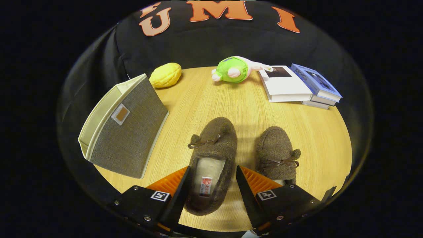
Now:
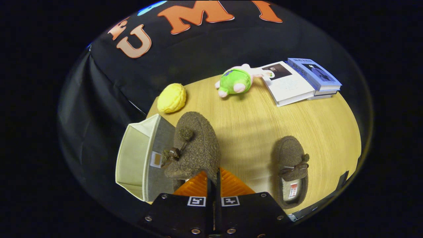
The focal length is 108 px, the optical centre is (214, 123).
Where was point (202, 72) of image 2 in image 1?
[204, 60]
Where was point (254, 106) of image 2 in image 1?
[245, 96]
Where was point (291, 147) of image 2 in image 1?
[278, 138]
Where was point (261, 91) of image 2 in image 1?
[256, 85]
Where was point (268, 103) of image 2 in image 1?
[260, 97]
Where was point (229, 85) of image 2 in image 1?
[225, 70]
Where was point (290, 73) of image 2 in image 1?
[290, 75]
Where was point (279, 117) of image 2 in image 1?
[268, 111]
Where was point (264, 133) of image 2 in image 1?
[248, 122]
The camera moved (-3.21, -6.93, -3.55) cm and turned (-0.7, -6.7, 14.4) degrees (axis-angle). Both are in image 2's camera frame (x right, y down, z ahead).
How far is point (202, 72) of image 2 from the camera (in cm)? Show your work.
Match in image 1: (204, 60)
Lens distortion: too large to triangulate
Depth ≈ 61.8 cm
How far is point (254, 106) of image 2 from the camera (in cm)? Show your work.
Match in image 1: (245, 96)
Lens distortion: too large to triangulate
Depth ≈ 38.1 cm
